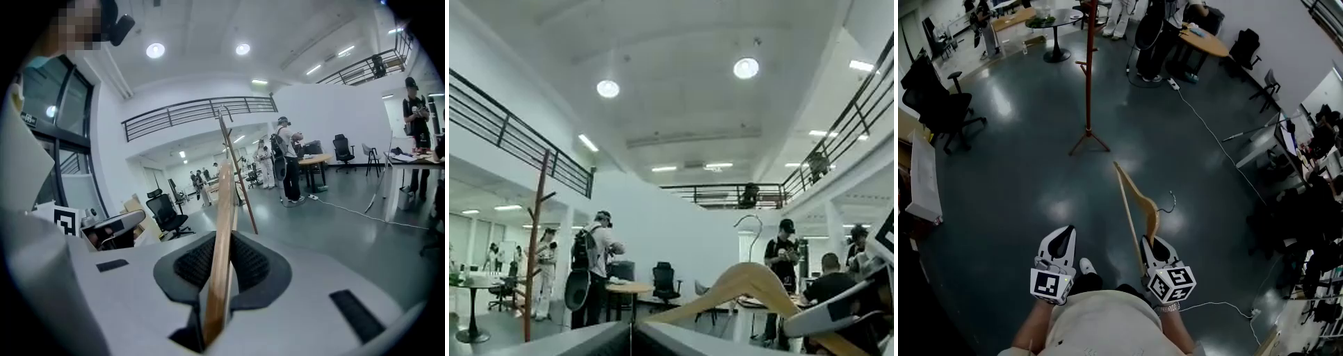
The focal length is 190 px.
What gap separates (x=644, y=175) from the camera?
10.208 metres

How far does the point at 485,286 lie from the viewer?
47.97 inches

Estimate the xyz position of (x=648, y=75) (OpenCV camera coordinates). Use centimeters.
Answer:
(-55.3, -296.2, 542.9)

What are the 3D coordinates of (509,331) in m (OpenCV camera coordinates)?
(-2.200, 2.029, 1.456)

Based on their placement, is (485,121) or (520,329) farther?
(485,121)

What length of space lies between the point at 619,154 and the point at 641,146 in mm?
1021

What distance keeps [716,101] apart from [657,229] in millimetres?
4453

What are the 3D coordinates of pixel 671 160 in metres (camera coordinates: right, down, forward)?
(0.007, -0.867, 9.588)

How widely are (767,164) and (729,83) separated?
4.424 metres

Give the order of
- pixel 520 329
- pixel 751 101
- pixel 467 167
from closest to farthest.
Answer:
pixel 520 329
pixel 467 167
pixel 751 101

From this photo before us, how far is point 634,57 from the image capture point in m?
4.880

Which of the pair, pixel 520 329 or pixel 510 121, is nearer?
pixel 520 329

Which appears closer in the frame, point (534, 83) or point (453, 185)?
point (453, 185)

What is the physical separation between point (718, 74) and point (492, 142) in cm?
560.9

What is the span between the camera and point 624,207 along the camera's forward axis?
5.228 m

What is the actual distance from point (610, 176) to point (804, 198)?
554.5 cm

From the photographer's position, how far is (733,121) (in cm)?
713.8

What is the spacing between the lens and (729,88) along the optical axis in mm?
5765

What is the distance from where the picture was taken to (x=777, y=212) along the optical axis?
242.58 inches

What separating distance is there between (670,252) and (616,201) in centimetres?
213.2

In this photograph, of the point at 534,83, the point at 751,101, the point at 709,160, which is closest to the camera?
the point at 534,83

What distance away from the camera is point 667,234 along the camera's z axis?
4.704 m

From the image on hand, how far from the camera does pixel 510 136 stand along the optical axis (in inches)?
118.41
